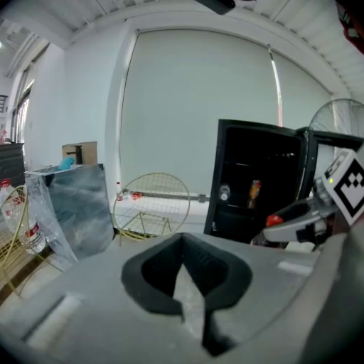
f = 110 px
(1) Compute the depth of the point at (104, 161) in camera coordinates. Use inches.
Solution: 32.4 in
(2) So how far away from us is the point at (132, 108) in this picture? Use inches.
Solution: 35.4 in
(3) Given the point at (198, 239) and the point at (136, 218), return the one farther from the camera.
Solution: the point at (136, 218)
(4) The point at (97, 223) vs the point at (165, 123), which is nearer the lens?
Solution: the point at (97, 223)
